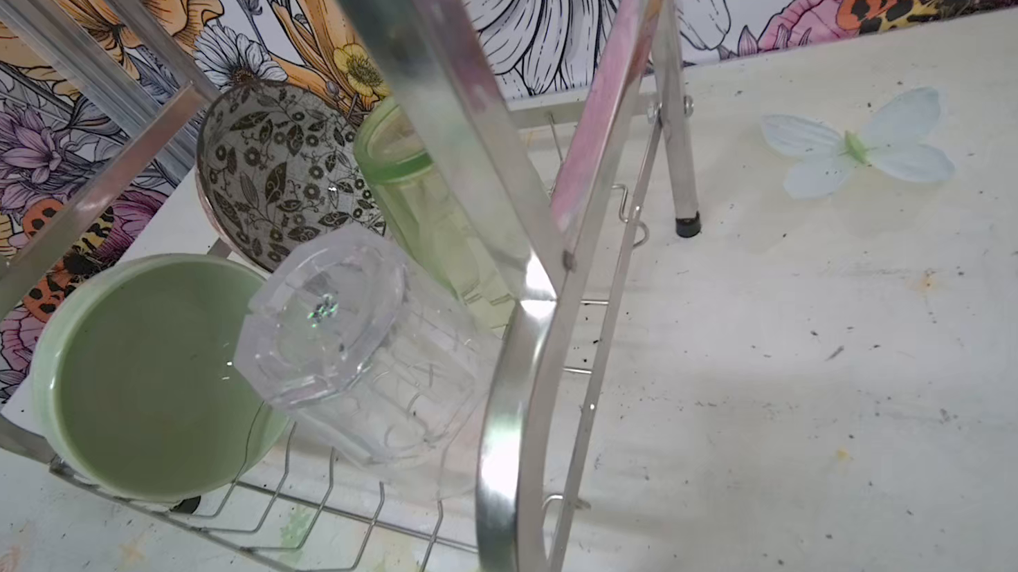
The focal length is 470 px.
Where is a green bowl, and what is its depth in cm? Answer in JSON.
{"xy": [153, 416], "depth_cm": 22.2}
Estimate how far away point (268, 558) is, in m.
0.28
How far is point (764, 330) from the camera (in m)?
0.26
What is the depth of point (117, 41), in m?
0.56
